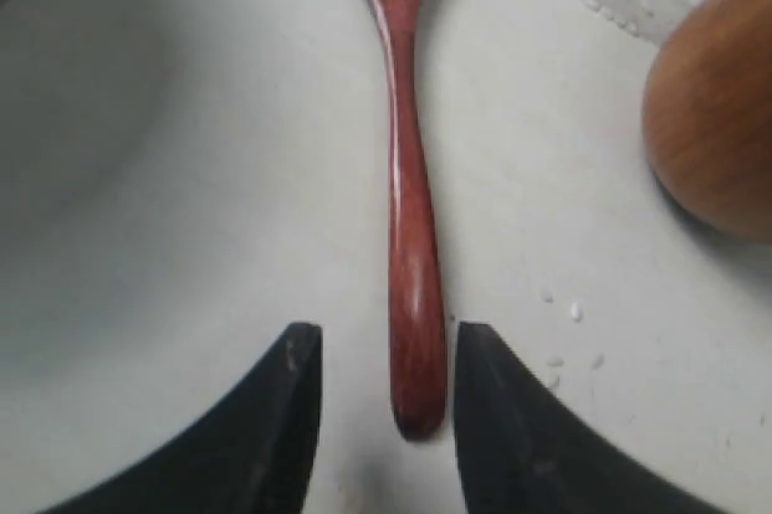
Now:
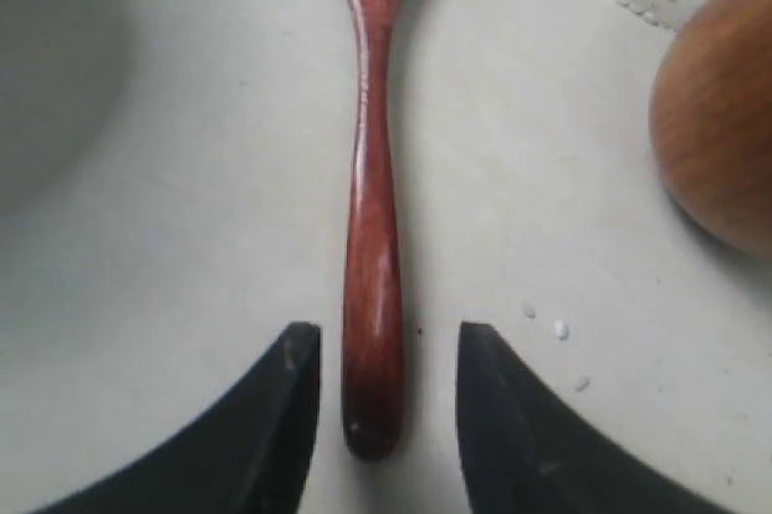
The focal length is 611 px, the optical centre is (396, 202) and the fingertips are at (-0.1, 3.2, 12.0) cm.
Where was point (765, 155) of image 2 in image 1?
[757, 143]
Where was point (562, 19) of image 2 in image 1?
[558, 29]
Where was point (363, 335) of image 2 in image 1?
[409, 322]
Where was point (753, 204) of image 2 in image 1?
[745, 188]
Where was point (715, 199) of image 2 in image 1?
[707, 188]
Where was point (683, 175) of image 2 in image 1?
[679, 167]
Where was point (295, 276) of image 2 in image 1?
[338, 269]
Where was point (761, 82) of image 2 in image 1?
[755, 77]
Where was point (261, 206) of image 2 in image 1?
[303, 204]
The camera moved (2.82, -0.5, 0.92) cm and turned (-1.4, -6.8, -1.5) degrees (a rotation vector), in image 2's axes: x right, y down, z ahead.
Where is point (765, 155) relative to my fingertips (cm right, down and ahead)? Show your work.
Same point in image 1: (757, 143)
Lens distortion: small
Corrected for the turn = (757, 143) rotated by (1.4, 6.8, 1.5) degrees = (866, 134)
Disparity in x = 866 − 765 = 101 px
Pixels from centre = 866 − 396 = 470 px
Depth = (focal length × move right − pixels from centre × move ahead) ÷ disparity = (611 × 2.82 − 470 × 0.92) ÷ 101 = (1723.02 − 432.4) ÷ 101 = 1290.62 ÷ 101 = 12.8 cm
Right of the camera = (x − centre x) × depth ÷ focal length = (765 − 396) × 12.8 ÷ 611 = 7.7 cm
Down from the camera = (y − centre y) × depth ÷ focal length = (155 − 202) × 12.8 ÷ 611 = -1.0 cm
Offset = (right, down, depth) − fingertips = (7.7, -1.0, 12.8) − (-0.1, 3.2, 12.0) = (7.8, -4.2, 0.8) cm
Between the fingers? no
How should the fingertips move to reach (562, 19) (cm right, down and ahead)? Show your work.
Same point in image 1: (558, 29)
Lens distortion: small
Corrected for the turn = (558, 29) rotated by (1.4, 6.8, 1.5) degrees = (645, 11)
Disparity in x = 645 − 562 = 83 px
Pixels from centre = 645 − 396 = 249 px
Depth = (focal length × move right − pixels from centre × move ahead) ÷ disparity = (611 × 2.82 − 249 × 0.92) ÷ 83 = (1723.02 − 229.08) ÷ 83 = 1493.94 ÷ 83 = 18.0 cm
Right of the camera = (x − centre x) × depth ÷ focal length = (562 − 396) × 18.0 ÷ 611 = 4.9 cm
Down from the camera = (y − centre y) × depth ÷ focal length = (19 − 202) × 18.0 ÷ 611 = -5.4 cm
Offset = (right, down, depth) − fingertips = (4.9, -5.4, 18.0) − (-0.1, 3.2, 12.0) = (5.0, -8.6, 6.0) cm
Between the fingers? no
